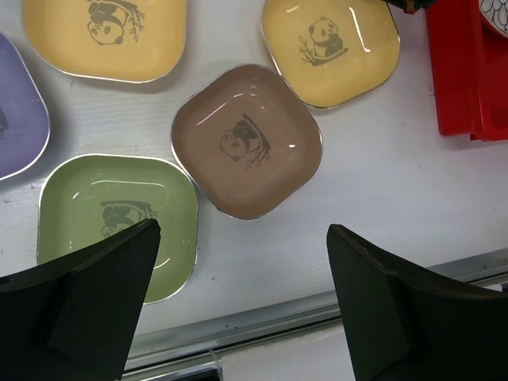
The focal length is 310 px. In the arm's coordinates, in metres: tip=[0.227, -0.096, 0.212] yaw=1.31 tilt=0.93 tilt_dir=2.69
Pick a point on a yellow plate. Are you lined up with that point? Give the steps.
Yellow plate: at (121, 40)
Spot straight below the gripper: (202, 213)
Error right in the image ≈ -0.088 m
Error up in the image ≈ 0.180 m
Image right, in the arm's axes = (cos(yaw), sin(yaw)) = (cos(1.31), sin(1.31)) = (0.258, 0.966)
Image up, in the arm's axes = (-sin(yaw), cos(yaw)) = (-0.966, 0.258)
Move = error right × image right + error up × image up = -0.088 × (0.258, 0.966) + 0.180 × (-0.966, 0.258) = (-0.197, -0.039) m
Goal = tip + move = (0.227, -0.096) + (-0.197, -0.039) = (0.030, -0.135) m
Length of the move = √((-0.197)² + (-0.039)²) = 0.201 m
Lined up (within 0.02 m)? 0.201 ≥ 0.02, so no
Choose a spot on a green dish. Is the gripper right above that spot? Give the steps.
Green dish: at (96, 194)
Spot straight below the gripper: (202, 213)
Error right in the image ≈ -0.108 m
Error up in the image ≈ 0.019 m
Image right, in the arm's axes = (cos(yaw), sin(yaw)) = (cos(1.31), sin(1.31)) = (0.258, 0.966)
Image up, in the arm's axes = (-sin(yaw), cos(yaw)) = (-0.966, 0.258)
Move = error right × image right + error up × image up = -0.108 × (0.258, 0.966) + 0.019 × (-0.966, 0.258) = (-0.046, -0.099) m
Goal = tip + move = (0.227, -0.096) + (-0.046, -0.099) = (0.181, -0.195) m
Length of the move = √((-0.046)² + (-0.099)²) = 0.109 m
Lined up (within 0.02 m)? 0.109 ≥ 0.02, so no
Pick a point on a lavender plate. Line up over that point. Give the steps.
Lavender plate: at (24, 111)
Spot straight below the gripper: (202, 213)
Error right in the image ≈ -0.174 m
Error up in the image ≈ 0.098 m
Image right, in the arm's axes = (cos(yaw), sin(yaw)) = (cos(1.31), sin(1.31)) = (0.258, 0.966)
Image up, in the arm's axes = (-sin(yaw), cos(yaw)) = (-0.966, 0.258)
Move = error right × image right + error up × image up = -0.174 × (0.258, 0.966) + 0.098 × (-0.966, 0.258) = (-0.140, -0.143) m
Goal = tip + move = (0.227, -0.096) + (-0.140, -0.143) = (0.087, -0.239) m
Length of the move = √((-0.140)² + (-0.143)²) = 0.200 m
Already lined up (within 0.02 m)? 0.200 ≥ 0.02, so no
